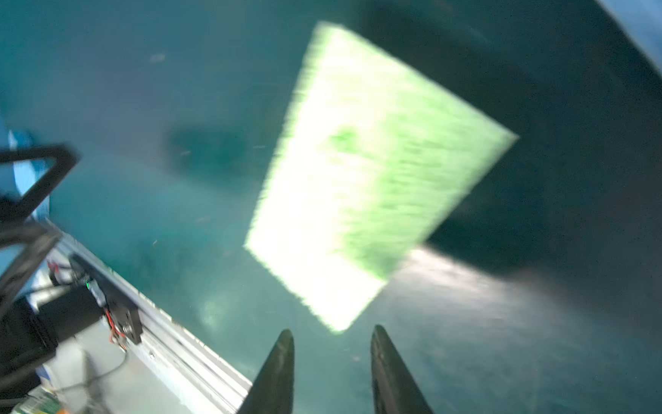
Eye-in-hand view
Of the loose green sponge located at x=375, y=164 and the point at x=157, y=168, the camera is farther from the point at x=157, y=168.
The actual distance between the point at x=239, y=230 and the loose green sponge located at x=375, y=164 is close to 128 mm.
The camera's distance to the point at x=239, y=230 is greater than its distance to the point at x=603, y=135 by 107 mm.
